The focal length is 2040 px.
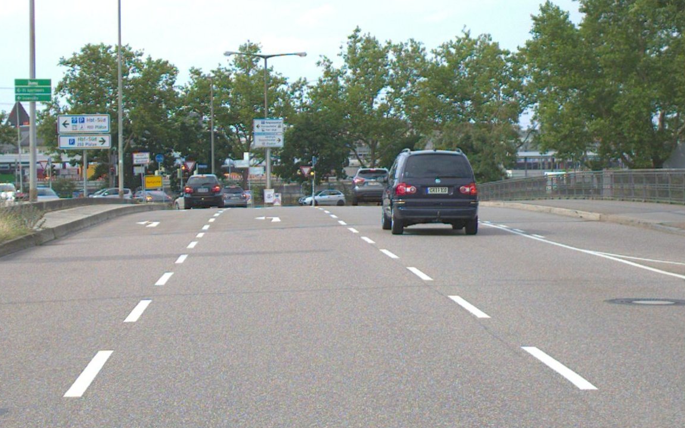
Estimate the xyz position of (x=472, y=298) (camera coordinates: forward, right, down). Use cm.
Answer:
(2220, 141, 91)

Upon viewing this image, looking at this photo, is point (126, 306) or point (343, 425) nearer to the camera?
point (343, 425)

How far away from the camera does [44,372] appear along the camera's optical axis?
14.9 m

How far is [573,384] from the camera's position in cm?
1383

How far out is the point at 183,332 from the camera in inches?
715

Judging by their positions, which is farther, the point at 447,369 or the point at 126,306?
the point at 126,306

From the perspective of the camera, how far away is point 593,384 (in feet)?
45.0

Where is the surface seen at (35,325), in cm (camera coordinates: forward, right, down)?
(1933, -291, 105)

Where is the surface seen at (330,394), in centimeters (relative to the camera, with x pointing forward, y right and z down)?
(1331, -8, 117)

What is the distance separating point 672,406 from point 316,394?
2300 millimetres

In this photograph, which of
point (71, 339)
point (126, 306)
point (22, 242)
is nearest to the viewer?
point (71, 339)

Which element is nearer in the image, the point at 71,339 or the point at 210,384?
the point at 210,384

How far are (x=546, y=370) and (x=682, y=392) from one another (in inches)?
58.0

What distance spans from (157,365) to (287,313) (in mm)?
5161

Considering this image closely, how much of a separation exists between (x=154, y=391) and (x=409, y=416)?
84.4 inches

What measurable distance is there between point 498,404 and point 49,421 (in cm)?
280

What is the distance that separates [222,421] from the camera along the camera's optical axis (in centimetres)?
1201

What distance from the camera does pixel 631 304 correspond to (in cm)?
2146

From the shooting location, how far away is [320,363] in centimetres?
1537

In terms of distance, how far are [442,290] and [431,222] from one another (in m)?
17.4

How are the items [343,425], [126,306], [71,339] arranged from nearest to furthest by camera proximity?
[343,425]
[71,339]
[126,306]

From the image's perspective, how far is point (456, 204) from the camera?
40370mm

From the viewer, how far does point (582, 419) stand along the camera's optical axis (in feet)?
39.2
